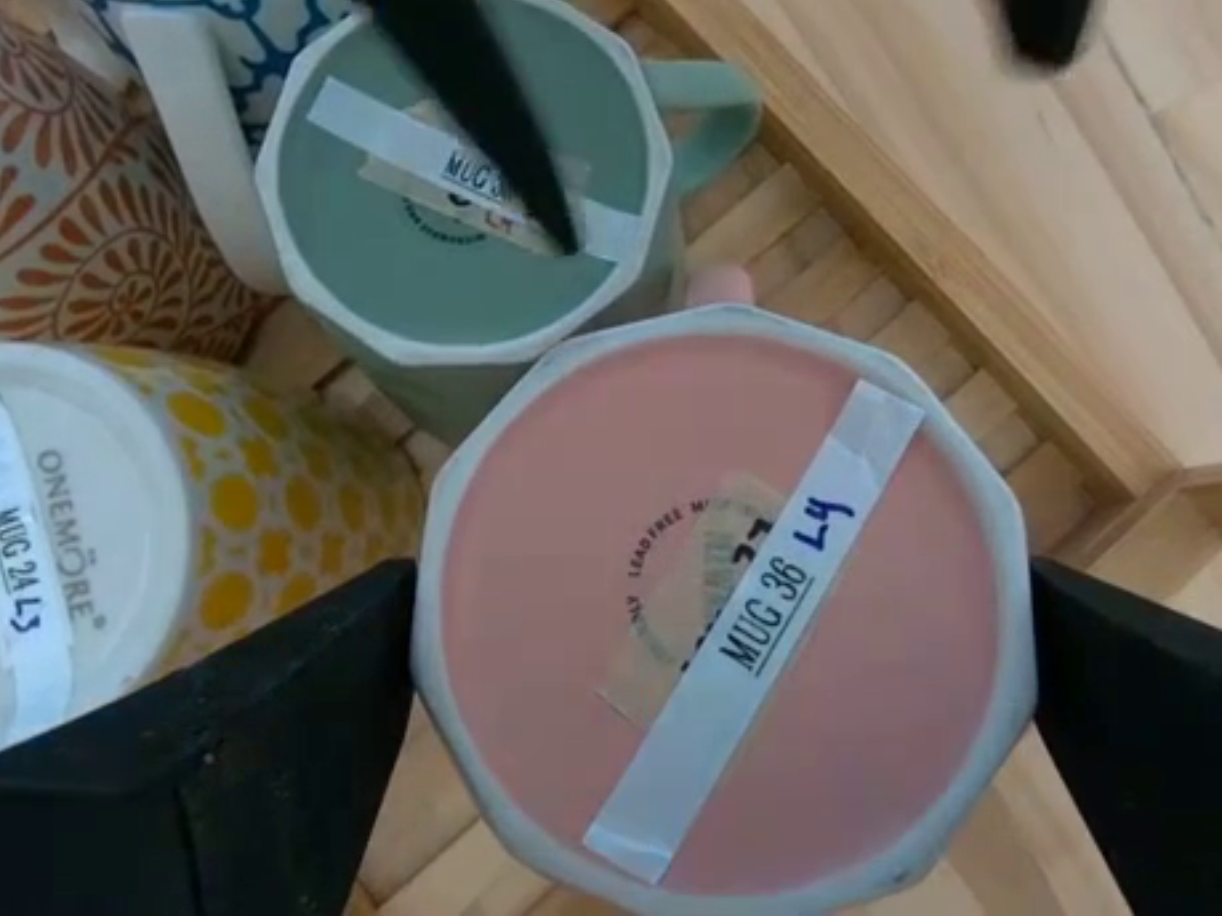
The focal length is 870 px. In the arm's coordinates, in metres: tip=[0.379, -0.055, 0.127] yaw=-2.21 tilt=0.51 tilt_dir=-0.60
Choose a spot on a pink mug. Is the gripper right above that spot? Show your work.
Pink mug: at (714, 611)
Where the gripper would land: (728, 591)
Gap right in the picture ≈ -0.002 m
Gap up in the picture ≈ -0.002 m
Picture right, in the arm's axes = (cos(yaw), sin(yaw)) = (cos(-2.21), sin(-2.21)) = (-0.597, -0.803)
Picture up, in the arm's axes = (-sin(yaw), cos(yaw)) = (0.803, -0.597)
Move = gap right · picture right + gap up · picture up = -0.002 · (-0.597, -0.803) + (-0.002) · (0.803, -0.597) = (0.000, 0.003) m
Goal = tip + move = (0.379, -0.055) + (0.000, 0.003) = (0.379, -0.052) m
Distance to move = √(0.000² + 0.003²) = 0.003 m
Lined up (within 0.02 m)? 0.003 < 0.02, so yes
